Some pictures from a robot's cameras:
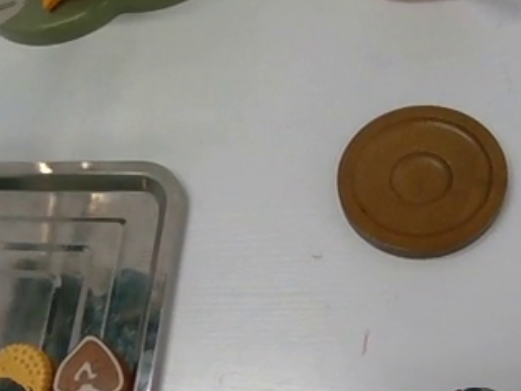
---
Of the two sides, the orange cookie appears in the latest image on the left.
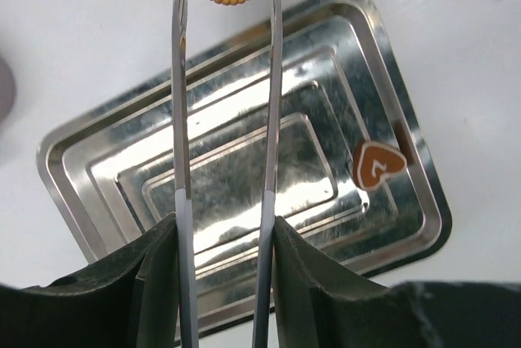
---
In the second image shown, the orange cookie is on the right.
